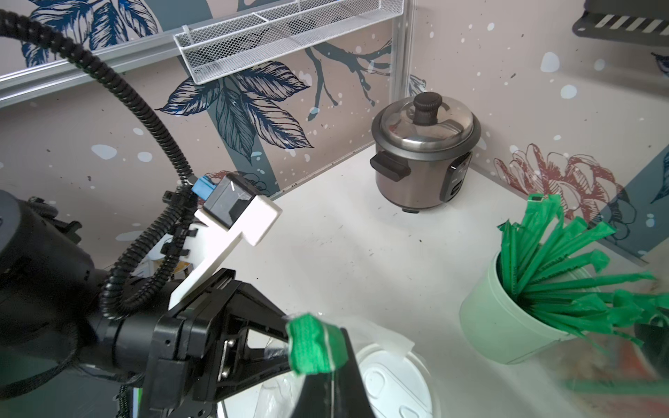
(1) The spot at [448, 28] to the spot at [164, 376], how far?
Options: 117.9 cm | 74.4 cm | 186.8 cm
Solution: 74.4 cm
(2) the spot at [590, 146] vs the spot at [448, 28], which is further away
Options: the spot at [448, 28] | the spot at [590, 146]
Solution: the spot at [448, 28]
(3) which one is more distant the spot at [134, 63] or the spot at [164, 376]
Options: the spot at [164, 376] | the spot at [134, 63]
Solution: the spot at [134, 63]
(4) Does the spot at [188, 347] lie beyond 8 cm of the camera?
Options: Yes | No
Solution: Yes
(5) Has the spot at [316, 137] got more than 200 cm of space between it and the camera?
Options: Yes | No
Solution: No
